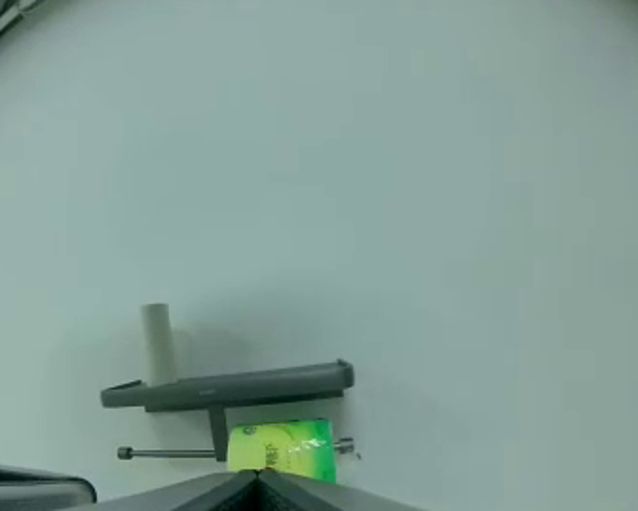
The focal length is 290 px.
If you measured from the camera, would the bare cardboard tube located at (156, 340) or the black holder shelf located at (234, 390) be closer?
black holder shelf
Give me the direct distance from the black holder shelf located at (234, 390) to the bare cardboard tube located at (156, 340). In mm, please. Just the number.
127
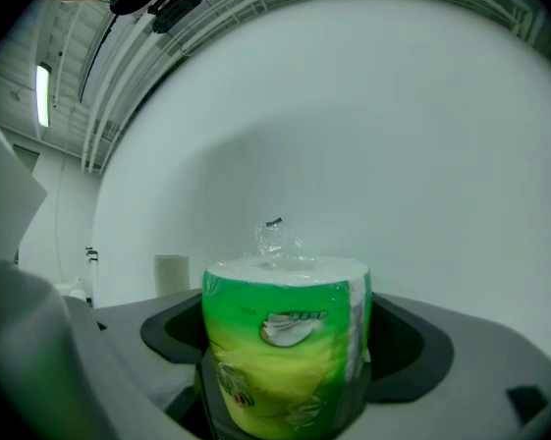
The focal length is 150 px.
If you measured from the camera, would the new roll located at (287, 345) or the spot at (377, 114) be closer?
new roll located at (287, 345)
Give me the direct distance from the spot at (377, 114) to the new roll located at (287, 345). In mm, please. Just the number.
205
